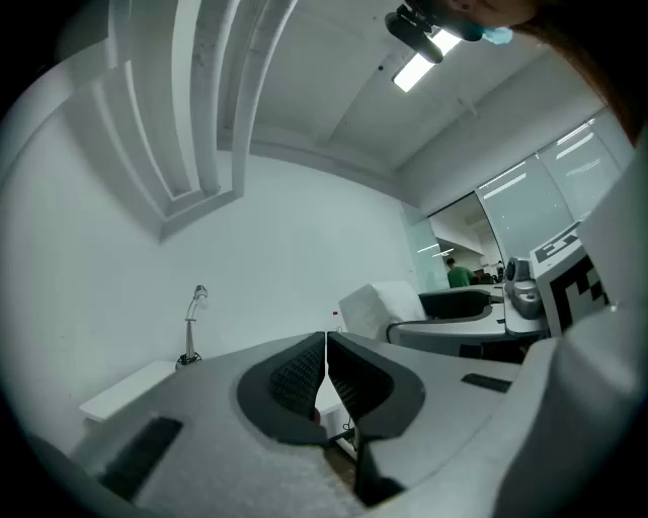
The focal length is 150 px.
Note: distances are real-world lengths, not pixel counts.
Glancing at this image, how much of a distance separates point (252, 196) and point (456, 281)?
3.439 metres

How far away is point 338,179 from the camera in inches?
62.90

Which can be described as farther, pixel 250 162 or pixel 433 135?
pixel 433 135

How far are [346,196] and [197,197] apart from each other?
1359 mm

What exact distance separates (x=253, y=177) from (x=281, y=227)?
53.0 cm

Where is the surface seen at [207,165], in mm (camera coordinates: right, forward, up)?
(-720, 710, 567)

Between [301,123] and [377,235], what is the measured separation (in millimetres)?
1820

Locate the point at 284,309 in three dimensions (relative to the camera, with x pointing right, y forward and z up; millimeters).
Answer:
(-263, 937, -330)

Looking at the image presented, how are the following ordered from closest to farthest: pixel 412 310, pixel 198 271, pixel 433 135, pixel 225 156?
pixel 412 310, pixel 198 271, pixel 225 156, pixel 433 135

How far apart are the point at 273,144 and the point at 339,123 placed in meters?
1.076

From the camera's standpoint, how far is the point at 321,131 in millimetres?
1784

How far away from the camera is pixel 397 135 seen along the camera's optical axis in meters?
2.007

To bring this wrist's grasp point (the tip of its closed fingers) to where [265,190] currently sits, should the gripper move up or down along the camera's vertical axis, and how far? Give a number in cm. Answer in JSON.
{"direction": "up", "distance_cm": 60.7}

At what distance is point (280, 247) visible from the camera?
1059mm

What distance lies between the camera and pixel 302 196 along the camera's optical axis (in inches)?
50.77

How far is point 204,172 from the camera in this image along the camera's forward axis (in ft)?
2.454

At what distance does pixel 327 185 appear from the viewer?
1484mm

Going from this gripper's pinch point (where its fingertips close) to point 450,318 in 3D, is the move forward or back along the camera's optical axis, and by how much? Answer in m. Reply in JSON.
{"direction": "forward", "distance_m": 0.039}

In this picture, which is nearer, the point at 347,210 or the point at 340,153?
the point at 347,210

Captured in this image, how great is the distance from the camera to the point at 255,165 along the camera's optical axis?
118.4 cm

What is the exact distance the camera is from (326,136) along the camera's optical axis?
1.856 metres

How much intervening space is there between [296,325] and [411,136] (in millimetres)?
3222

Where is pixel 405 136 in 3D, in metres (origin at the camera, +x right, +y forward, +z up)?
(1.369, 2.009, 2.078)

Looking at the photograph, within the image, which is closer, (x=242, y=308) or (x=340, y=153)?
(x=242, y=308)

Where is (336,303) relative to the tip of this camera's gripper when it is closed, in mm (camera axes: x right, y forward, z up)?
(80, 1005, -286)

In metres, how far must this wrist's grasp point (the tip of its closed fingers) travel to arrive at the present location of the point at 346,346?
0.031

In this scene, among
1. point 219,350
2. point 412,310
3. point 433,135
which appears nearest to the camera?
point 412,310
